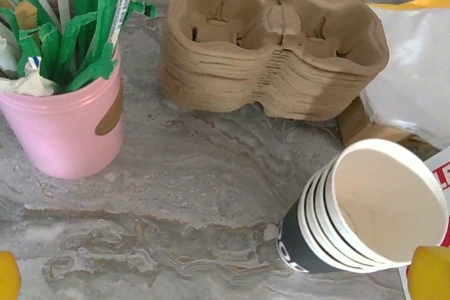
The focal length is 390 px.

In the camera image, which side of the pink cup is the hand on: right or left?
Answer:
right
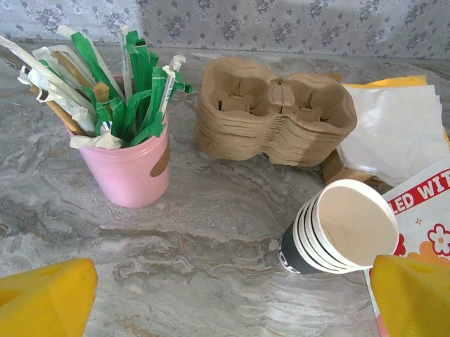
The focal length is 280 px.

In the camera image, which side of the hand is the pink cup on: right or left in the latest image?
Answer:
left
